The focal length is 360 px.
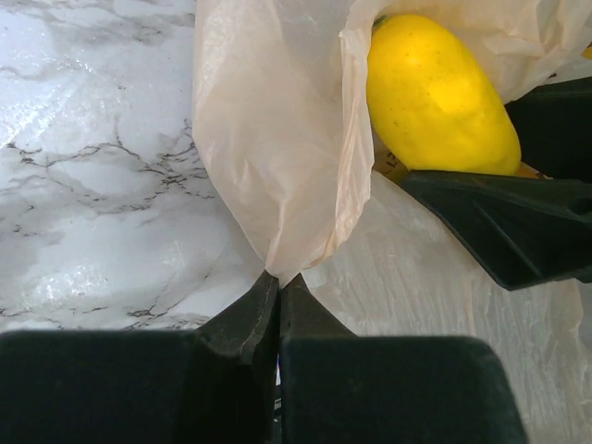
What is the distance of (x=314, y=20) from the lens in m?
0.211

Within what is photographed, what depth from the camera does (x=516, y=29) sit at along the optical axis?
180 millimetres

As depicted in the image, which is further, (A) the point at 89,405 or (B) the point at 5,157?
(B) the point at 5,157

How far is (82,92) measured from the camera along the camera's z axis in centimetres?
20.2

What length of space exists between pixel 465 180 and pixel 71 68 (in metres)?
0.216

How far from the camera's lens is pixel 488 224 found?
0.177 m

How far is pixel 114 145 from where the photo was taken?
0.214 metres

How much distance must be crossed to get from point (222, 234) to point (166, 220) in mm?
38

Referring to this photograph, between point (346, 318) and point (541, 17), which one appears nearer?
point (541, 17)

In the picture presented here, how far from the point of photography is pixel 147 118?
21.8cm

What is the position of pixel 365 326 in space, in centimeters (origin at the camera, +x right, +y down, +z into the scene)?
(5.0, 7.4, 26.9)

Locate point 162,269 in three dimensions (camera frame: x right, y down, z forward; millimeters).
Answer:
(-91, 29, 240)

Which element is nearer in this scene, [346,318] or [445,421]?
[445,421]

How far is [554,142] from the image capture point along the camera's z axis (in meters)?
0.200

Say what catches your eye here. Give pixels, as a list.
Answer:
- bag (269, 139)

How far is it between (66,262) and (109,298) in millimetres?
34

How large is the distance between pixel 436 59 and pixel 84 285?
0.233 meters

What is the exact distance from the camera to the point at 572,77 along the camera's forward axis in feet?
0.609
